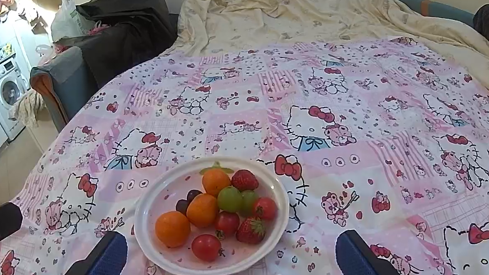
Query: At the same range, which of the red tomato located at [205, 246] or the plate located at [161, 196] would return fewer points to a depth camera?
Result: the red tomato
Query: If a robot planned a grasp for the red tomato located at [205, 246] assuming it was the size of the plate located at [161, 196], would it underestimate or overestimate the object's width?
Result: overestimate
